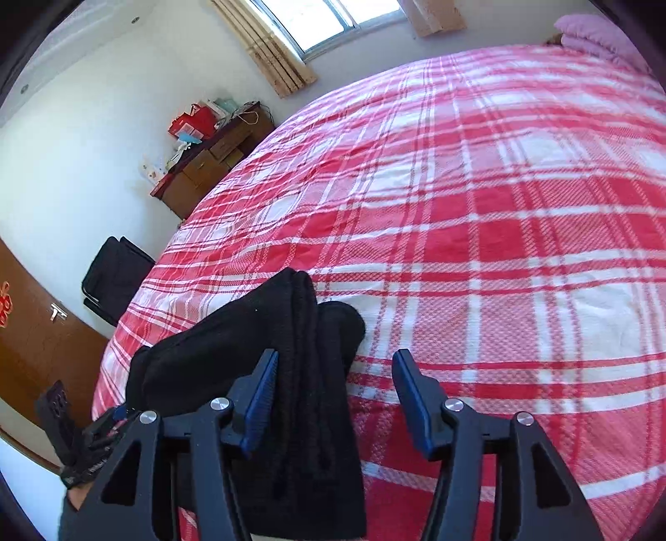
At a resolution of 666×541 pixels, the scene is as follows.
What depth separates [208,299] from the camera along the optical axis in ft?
0.859

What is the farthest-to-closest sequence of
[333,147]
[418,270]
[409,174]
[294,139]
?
[294,139] → [333,147] → [409,174] → [418,270]

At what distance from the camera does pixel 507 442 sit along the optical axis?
0.055 metres

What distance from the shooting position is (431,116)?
0.265m

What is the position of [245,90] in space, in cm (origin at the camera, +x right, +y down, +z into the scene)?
(-80.5, -176.6, 168.9)

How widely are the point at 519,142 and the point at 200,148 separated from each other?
1.891m

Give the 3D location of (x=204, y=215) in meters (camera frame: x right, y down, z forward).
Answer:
(-0.283, -0.153, 0.487)

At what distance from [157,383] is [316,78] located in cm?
212.3

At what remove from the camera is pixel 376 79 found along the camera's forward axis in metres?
0.674

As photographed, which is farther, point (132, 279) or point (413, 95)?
point (132, 279)

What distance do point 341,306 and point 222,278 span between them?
18.7 cm

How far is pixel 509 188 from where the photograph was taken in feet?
0.456

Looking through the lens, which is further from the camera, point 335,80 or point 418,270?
point 335,80

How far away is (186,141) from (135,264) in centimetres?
104.3

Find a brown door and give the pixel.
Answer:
[33,329]

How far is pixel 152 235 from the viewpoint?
1.599 metres

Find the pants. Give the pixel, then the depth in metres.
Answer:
(249, 333), 0.149 metres

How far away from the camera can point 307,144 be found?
436 millimetres

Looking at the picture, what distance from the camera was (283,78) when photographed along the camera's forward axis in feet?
4.801

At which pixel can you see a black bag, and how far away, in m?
[116, 279], 1.290 m
